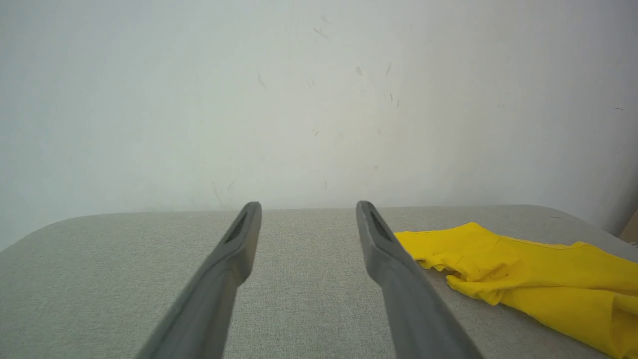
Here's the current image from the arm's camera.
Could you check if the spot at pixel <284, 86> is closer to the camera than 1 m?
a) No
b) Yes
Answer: b
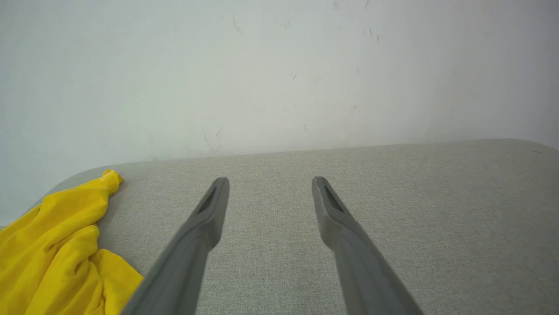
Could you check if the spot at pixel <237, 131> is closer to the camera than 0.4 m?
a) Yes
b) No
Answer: b
